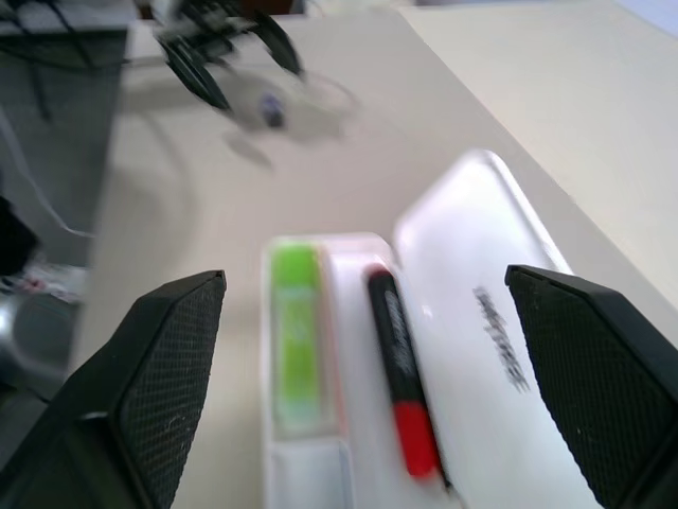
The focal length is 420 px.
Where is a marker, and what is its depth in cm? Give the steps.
Location: (402, 382)
Opposite edges: (376, 272), (426, 477)
Apparent size = √((426 - 376)² + (477 - 272)²) = 211 px
Actual size ≈ 12.4 cm
Distance from the camera = focal length · actual size / apparent size = 420 · 12.4 / 211 = 24.7 cm
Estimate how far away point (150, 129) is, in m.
0.399
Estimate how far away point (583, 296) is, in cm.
7.4
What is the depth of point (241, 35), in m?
0.371
